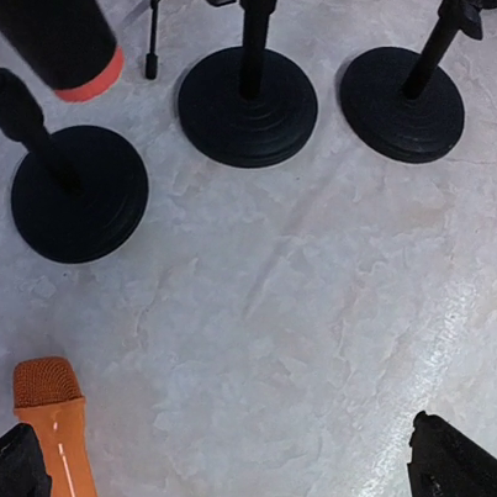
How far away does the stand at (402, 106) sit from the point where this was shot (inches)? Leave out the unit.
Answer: 13.0
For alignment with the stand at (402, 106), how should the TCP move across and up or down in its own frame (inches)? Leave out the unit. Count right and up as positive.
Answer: 5.9, 1.4
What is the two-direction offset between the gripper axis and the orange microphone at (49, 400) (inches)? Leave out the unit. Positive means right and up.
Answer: -4.2, -4.3
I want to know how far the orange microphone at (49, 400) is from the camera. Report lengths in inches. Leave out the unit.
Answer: 9.4
